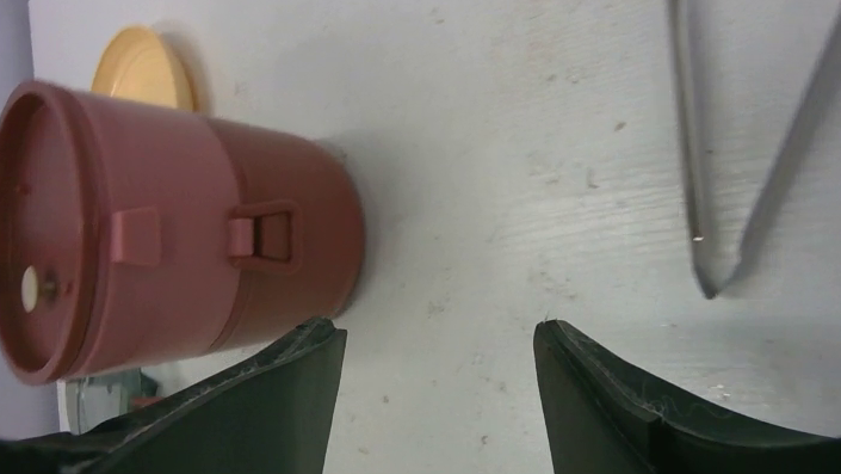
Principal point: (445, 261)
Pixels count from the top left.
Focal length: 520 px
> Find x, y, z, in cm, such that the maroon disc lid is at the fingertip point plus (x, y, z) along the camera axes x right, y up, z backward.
(-20.4, 3.6, -11.1)
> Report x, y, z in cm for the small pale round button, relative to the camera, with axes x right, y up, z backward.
(-20.0, -0.9, -24.6)
